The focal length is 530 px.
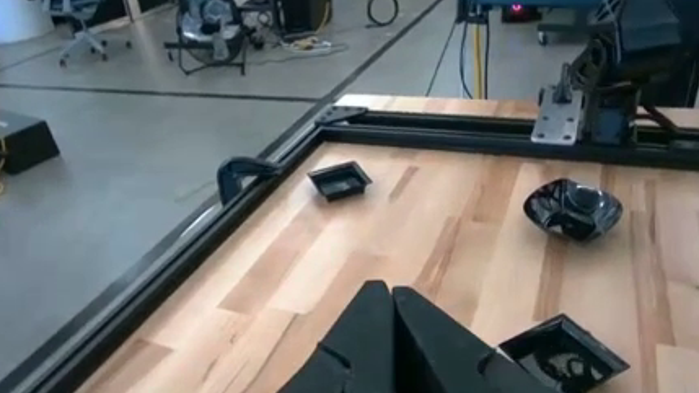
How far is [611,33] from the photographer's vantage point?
21.39 inches

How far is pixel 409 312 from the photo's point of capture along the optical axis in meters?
0.090

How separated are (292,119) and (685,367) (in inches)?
115.43

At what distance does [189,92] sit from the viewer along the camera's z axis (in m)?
3.808

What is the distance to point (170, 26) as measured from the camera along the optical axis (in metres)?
5.300

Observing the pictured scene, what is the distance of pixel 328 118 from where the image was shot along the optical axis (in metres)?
0.775

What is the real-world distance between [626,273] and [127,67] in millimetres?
4708

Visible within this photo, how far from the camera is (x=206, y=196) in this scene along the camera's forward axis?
2.481m

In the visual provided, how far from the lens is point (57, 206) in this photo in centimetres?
256.9

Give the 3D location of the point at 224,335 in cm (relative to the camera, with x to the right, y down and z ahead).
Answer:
(-10.5, 11.6, 43.8)

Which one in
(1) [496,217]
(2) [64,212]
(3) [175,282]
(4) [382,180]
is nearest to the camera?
(3) [175,282]

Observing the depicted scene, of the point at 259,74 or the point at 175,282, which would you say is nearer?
the point at 175,282

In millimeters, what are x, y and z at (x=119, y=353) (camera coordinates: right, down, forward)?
(-191, 130, 431)

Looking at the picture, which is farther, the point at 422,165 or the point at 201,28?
the point at 201,28

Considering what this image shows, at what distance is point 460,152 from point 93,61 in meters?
4.887

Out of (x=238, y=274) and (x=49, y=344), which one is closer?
(x=238, y=274)

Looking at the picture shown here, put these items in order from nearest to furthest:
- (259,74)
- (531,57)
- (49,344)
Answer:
(49,344) → (531,57) → (259,74)

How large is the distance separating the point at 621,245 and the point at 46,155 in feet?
10.848

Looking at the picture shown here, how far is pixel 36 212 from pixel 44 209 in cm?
4.0

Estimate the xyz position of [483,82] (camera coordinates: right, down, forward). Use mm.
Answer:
(318, -271, 1266)

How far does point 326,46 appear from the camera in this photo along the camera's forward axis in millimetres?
4399

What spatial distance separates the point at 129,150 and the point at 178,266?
9.184ft

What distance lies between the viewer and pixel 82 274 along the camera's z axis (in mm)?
2057
